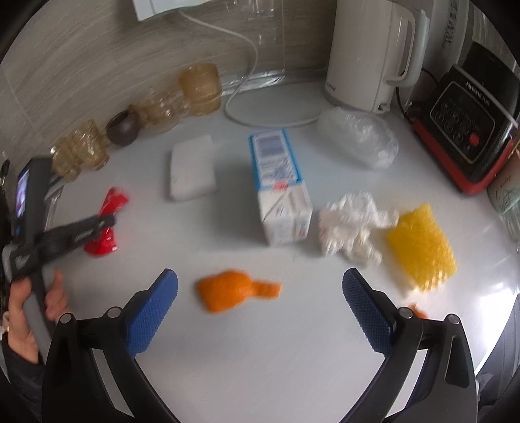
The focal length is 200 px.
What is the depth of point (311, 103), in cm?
34.2
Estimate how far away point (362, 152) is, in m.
0.239
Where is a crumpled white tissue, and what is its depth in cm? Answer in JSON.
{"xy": [351, 228], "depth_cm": 17.1}
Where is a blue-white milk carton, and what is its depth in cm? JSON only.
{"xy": [279, 189], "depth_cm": 16.8}
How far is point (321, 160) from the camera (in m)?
0.267
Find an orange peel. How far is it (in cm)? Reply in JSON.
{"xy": [231, 290], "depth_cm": 18.1}
